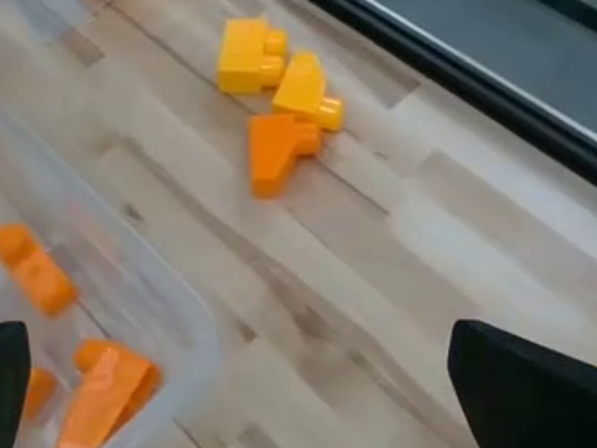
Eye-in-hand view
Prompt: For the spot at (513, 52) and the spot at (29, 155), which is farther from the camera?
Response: spot at (513, 52)

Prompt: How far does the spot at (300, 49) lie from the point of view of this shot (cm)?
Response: 57.0

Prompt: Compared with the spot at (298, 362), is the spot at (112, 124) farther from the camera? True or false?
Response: True

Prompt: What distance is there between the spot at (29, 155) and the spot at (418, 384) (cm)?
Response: 38.7

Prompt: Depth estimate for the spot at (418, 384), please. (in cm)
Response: 42.1

